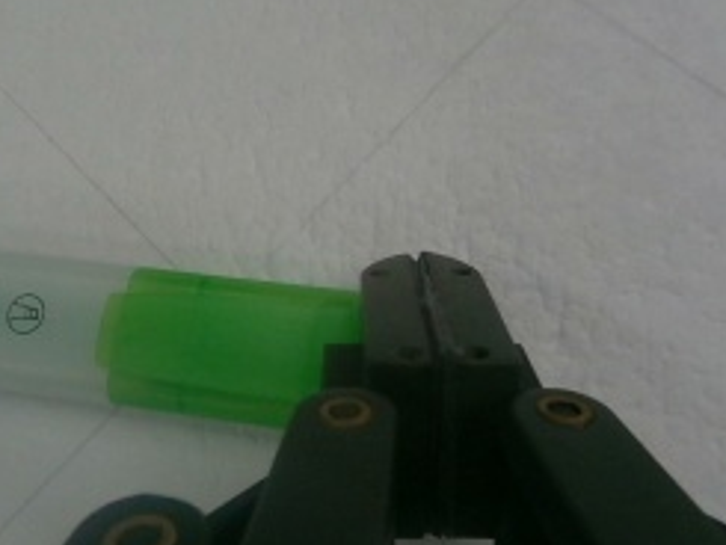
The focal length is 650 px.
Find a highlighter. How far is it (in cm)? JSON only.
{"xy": [48, 327], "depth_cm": 11.2}
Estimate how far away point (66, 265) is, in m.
0.119
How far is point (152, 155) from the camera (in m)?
0.130
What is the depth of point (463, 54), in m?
0.126
